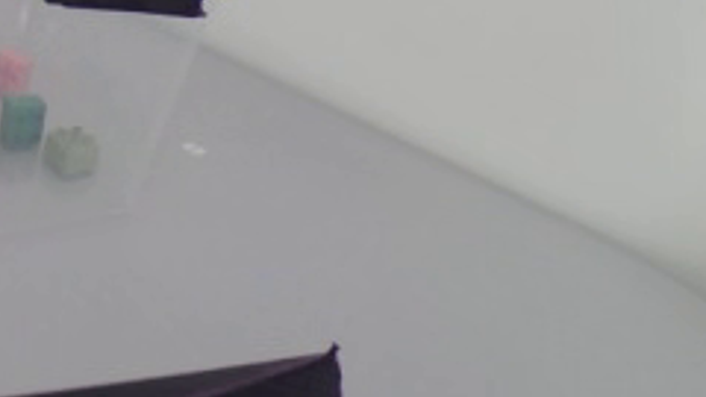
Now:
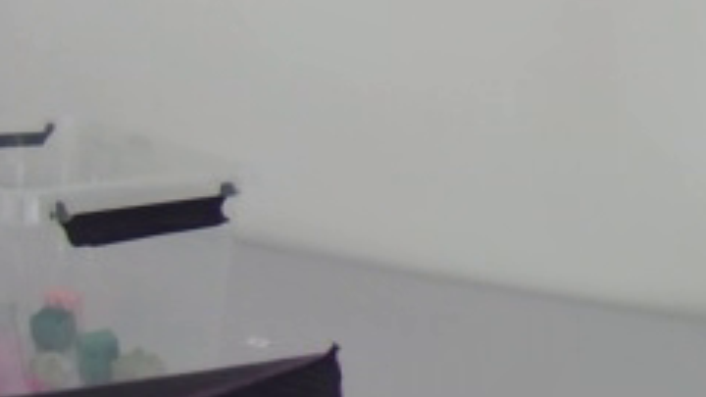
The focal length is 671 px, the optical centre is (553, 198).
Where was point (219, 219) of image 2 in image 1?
[196, 12]
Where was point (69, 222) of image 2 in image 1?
out of view
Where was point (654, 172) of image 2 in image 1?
[627, 88]
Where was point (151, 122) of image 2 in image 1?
out of view
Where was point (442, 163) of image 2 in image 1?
[424, 18]
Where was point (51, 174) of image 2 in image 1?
out of view
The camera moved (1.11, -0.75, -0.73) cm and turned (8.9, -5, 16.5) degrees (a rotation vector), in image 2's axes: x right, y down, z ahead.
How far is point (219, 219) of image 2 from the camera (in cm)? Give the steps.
In image 1: (196, 12)
Lens distortion: too large to triangulate
Depth ≈ 34.5 cm
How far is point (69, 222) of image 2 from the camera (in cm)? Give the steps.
In image 1: out of view, so can't triangulate
Depth ≈ 25.9 cm
